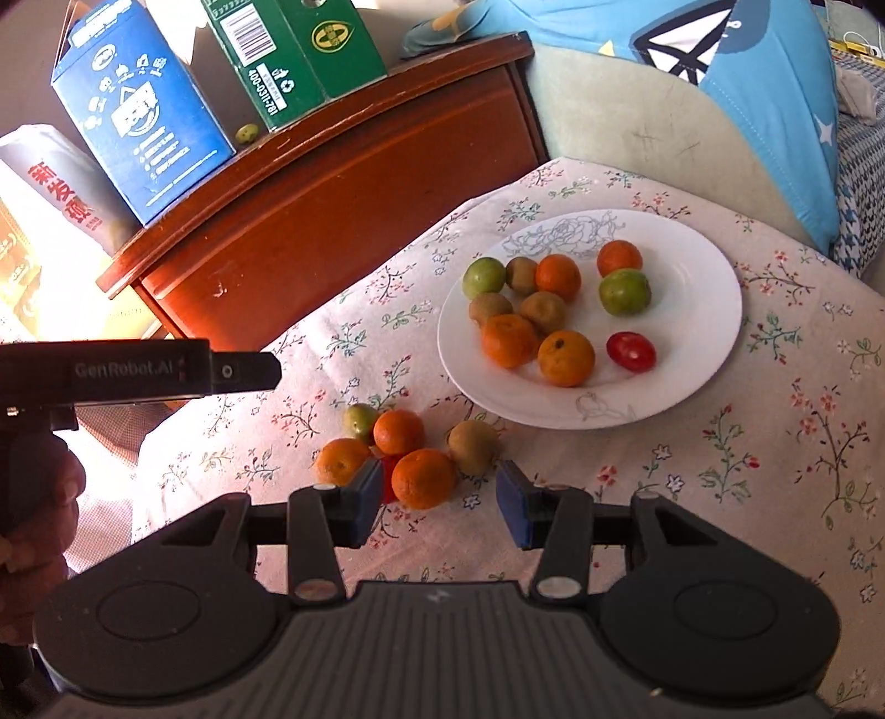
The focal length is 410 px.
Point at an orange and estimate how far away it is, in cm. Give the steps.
Location: (567, 358)
Endpoints: (566, 330), (566, 386)
Apparent span = 386 − 330 = 56 px
Physical span ≈ 3.0 cm
Depth = focal length × physical span / apparent span = 410 × 3.0 / 56 = 22.0 cm
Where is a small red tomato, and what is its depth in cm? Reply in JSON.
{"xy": [631, 350], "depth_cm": 19.9}
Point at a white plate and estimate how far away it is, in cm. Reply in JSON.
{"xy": [692, 318], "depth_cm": 20.8}
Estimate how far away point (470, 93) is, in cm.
34.6
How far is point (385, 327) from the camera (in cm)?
33.8
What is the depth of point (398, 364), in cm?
30.1
